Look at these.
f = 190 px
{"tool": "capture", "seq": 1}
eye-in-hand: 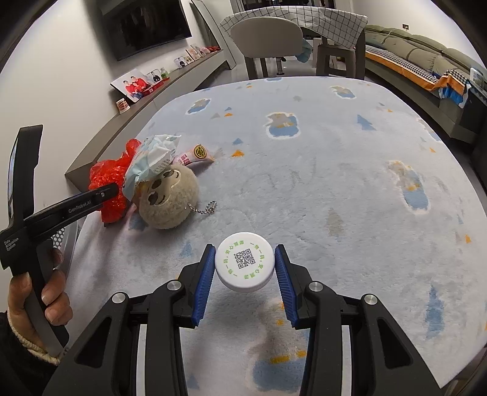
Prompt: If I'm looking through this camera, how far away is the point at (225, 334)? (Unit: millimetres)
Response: 127 mm

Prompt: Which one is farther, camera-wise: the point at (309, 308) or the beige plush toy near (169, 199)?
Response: the beige plush toy near (169, 199)

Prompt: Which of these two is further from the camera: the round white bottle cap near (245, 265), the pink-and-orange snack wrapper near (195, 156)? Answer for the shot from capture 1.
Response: the pink-and-orange snack wrapper

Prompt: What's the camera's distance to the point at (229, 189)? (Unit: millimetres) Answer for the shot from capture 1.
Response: 217 mm

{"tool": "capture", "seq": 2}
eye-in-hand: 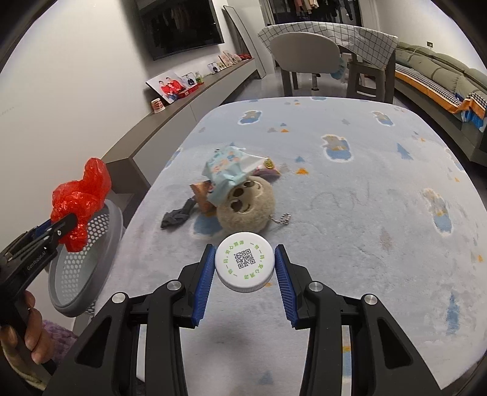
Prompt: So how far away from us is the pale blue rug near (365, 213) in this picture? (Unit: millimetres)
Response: 204 mm

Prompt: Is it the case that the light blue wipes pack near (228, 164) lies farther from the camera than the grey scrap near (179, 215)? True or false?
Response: false

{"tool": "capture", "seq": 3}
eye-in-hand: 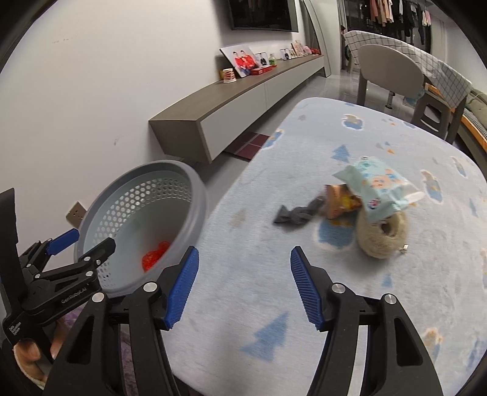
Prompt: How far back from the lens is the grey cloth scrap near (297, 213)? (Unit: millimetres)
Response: 210 mm

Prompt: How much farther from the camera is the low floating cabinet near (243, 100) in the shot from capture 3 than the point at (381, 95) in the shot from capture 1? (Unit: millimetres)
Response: 459 mm

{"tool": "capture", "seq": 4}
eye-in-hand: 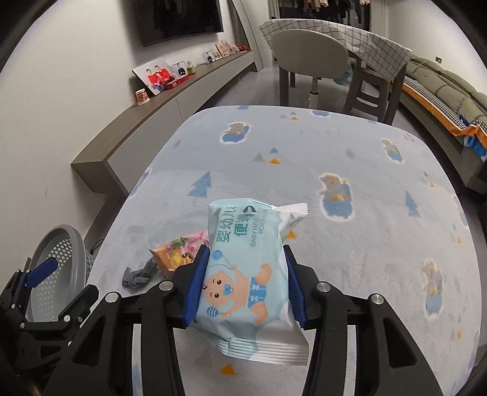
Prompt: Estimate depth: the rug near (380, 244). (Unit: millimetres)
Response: 197 mm

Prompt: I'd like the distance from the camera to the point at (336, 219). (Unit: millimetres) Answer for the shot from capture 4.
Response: 228 mm

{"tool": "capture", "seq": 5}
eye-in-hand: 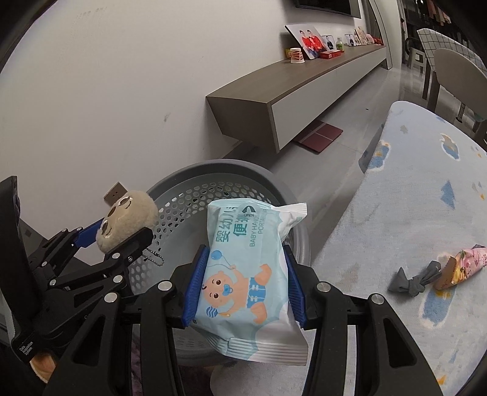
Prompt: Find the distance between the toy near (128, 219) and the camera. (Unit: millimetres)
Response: 145 mm

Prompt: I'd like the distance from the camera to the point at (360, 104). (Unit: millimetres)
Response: 1037 mm

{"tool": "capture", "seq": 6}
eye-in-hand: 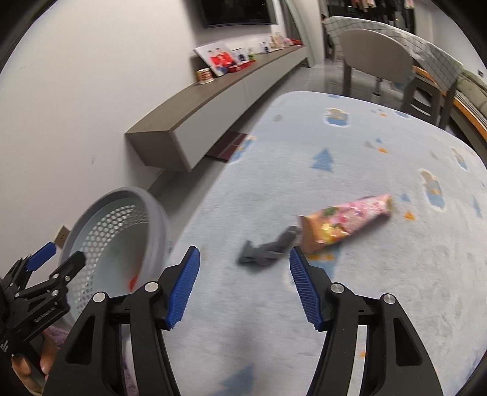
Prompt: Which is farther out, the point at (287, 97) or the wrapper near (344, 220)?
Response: the point at (287, 97)

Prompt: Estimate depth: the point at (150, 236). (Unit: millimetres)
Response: 201 mm

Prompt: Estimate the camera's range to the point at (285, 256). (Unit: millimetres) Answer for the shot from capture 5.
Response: 98 mm

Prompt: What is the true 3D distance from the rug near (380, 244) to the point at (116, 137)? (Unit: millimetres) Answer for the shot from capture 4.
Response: 887 mm

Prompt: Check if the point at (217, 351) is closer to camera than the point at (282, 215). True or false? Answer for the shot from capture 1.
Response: true

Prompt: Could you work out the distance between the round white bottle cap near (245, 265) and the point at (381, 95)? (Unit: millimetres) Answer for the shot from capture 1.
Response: 523 mm

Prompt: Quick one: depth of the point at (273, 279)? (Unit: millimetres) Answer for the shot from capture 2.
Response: 183 mm

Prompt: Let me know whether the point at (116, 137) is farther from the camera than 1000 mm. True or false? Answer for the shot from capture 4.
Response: false

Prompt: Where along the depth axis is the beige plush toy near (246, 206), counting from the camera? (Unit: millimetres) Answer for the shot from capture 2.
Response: 198 mm

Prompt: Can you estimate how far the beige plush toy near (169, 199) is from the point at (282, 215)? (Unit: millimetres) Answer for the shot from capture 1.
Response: 113 mm

